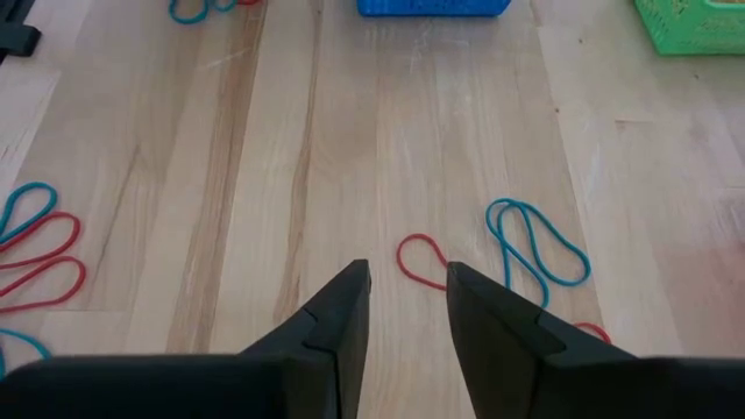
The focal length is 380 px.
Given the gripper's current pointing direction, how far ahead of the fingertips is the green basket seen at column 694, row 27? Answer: About 23.0 cm.
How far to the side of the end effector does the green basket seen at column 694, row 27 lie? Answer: 23.9 cm to the right.
